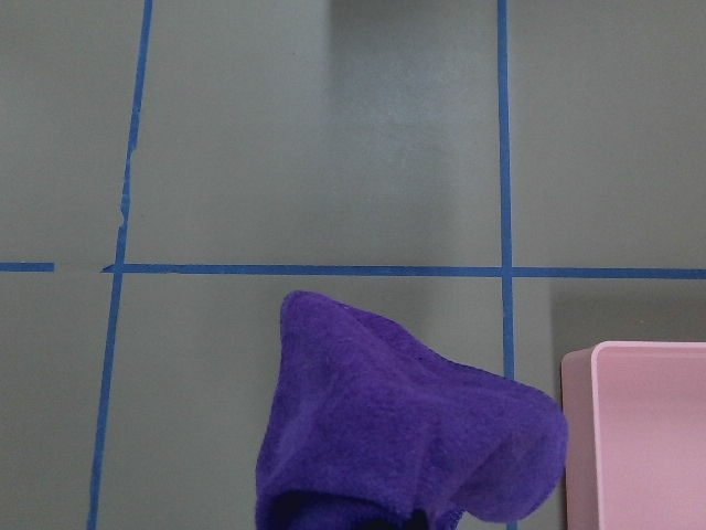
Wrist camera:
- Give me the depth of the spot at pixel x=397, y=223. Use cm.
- Roughly 52.8 cm.
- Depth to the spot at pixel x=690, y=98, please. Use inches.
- Estimated at 20.8 in.
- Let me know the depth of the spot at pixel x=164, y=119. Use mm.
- The depth is 566 mm.
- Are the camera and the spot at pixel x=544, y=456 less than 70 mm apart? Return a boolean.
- False
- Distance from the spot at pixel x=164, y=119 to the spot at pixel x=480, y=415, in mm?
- Roughly 519 mm.
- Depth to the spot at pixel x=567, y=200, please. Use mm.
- It's about 519 mm away.
